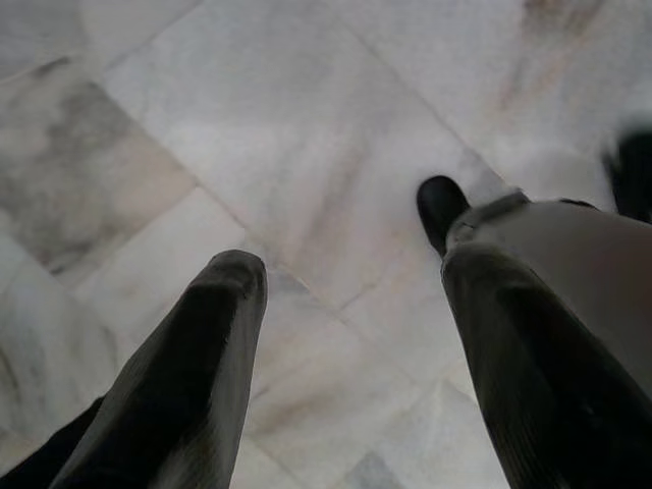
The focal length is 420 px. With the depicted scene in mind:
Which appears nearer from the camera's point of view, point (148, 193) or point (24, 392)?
point (148, 193)

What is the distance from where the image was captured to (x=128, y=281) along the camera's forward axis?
69.2 cm

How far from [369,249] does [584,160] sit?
32.9 centimetres

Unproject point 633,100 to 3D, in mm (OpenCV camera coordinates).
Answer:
(411, -199, 567)

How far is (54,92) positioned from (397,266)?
0.609m

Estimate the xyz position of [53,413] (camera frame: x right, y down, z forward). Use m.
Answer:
(-0.522, 0.313, 0.768)

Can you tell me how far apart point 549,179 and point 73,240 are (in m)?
0.760

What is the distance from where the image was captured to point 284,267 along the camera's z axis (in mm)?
653

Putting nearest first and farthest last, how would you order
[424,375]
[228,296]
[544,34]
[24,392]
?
[228,296] < [544,34] < [424,375] < [24,392]

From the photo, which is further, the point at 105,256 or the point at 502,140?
the point at 105,256

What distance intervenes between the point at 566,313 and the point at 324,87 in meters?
0.591

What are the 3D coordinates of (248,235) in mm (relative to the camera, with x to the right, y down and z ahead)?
(-133, -15, 652)

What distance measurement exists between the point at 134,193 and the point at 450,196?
49.2 centimetres

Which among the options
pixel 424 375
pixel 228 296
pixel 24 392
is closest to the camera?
pixel 228 296

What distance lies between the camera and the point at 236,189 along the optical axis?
2.107 ft

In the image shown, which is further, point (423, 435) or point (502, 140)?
point (423, 435)

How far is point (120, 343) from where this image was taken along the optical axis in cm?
71.6

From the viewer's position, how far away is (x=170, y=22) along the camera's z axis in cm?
61.4

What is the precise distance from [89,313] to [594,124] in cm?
85.1

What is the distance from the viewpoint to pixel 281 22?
1.956ft

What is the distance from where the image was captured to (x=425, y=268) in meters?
0.628

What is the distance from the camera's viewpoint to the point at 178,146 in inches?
25.28

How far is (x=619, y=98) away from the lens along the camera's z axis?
1.864ft
